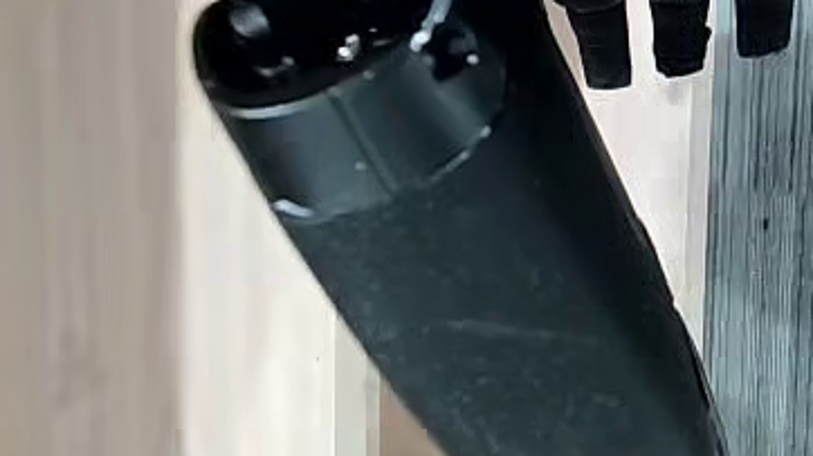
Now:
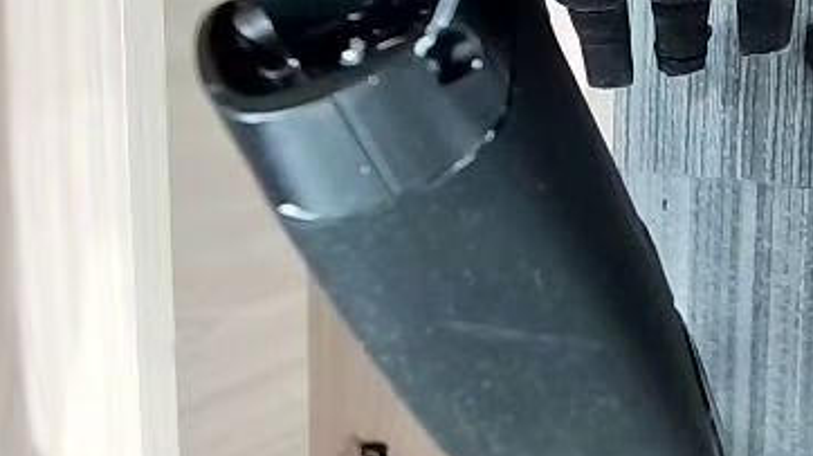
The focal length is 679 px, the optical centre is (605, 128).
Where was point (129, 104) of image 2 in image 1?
hidden
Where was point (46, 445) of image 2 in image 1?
out of view
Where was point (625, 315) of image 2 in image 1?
on the gripper
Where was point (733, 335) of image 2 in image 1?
out of view
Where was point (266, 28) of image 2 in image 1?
on the gripper
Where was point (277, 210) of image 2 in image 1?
on the gripper
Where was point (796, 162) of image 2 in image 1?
out of view
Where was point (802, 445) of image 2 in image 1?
out of view
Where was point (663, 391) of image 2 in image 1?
on the gripper
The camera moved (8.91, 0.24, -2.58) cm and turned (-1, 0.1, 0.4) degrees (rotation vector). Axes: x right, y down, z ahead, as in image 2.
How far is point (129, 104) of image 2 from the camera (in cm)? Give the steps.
Match in image 1: hidden, so can't triangulate
Depth by eye ≈ 26.3 cm
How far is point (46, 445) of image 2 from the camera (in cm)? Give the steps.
Match in image 1: out of view, so can't triangulate
Depth by eye ≈ 30.0 cm
